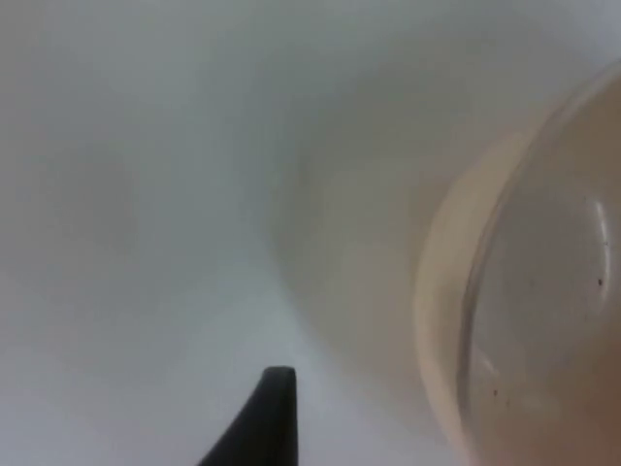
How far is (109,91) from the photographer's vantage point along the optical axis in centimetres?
16.4

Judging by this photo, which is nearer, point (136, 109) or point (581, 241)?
point (136, 109)

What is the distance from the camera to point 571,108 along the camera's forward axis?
0.210 meters

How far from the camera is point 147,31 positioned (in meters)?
0.165

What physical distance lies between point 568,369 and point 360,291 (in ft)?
0.299

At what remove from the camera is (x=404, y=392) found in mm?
205

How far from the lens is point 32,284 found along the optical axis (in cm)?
16.4

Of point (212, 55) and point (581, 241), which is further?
point (581, 241)

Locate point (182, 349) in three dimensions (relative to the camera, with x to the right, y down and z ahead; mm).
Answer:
(-39, 32, 179)

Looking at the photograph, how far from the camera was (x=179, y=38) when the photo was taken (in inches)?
6.60

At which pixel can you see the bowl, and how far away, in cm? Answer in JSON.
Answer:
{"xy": [529, 312], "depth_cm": 21.6}

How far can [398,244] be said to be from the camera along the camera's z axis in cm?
19.7

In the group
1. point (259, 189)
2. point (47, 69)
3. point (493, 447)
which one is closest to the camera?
point (47, 69)

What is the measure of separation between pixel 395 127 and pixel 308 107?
0.030 meters

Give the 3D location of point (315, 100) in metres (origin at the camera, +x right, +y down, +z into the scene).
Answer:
(0.000, -0.044, 0.182)

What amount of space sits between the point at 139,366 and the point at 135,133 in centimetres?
6.7

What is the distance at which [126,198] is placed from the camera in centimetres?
16.9
